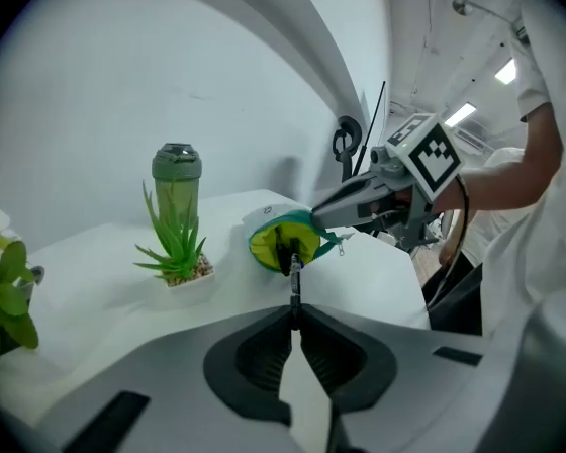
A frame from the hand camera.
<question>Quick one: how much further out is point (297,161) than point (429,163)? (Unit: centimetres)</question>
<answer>79.0 cm behind.</answer>
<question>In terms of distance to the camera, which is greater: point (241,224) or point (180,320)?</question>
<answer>Point (241,224) is farther.</answer>
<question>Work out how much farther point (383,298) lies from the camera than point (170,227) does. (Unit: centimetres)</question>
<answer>Close to 10.1 cm.</answer>
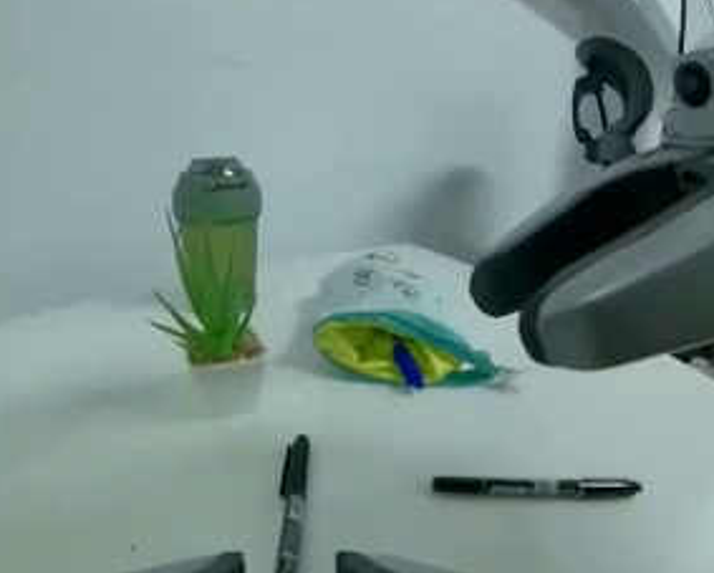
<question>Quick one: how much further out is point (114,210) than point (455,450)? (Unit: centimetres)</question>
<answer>22.9 cm behind.</answer>
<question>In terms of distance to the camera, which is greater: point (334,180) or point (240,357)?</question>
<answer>Point (334,180) is farther.</answer>
